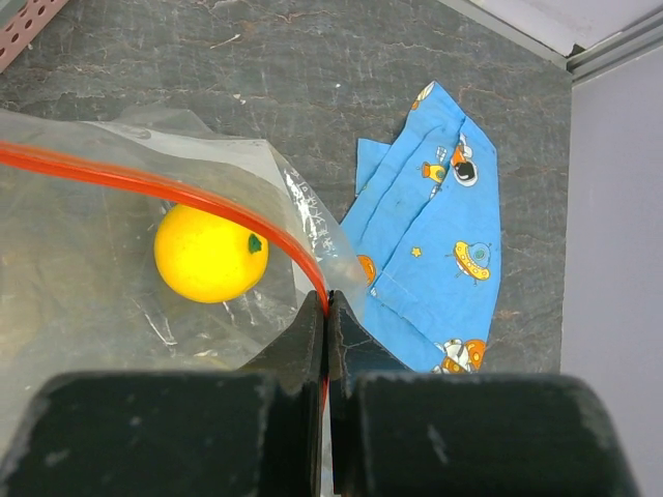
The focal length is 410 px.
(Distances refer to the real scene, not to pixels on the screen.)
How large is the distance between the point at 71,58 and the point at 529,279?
1.786 ft

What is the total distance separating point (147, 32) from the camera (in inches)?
13.80

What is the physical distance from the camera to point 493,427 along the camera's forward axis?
31 millimetres

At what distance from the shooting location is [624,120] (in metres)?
0.554

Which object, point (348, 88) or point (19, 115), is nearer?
point (19, 115)

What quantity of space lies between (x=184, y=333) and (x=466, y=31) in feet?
1.611

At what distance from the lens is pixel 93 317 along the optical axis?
0.315 metres

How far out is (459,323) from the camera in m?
0.456

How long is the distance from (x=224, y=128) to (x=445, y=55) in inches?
11.74

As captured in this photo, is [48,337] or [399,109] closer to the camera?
[48,337]

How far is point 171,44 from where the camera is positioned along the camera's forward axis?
35.8 centimetres

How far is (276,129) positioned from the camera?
0.393 meters

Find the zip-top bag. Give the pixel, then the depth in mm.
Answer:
(83, 290), 314 mm

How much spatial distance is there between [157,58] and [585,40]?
0.601 meters

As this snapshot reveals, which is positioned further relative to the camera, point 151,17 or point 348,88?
point 348,88

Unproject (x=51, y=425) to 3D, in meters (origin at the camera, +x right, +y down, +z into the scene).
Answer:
(-0.022, 0.014, 0.032)

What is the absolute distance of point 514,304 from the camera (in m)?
0.507

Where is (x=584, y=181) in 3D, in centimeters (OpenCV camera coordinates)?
(36.7, -9.9, 58.0)
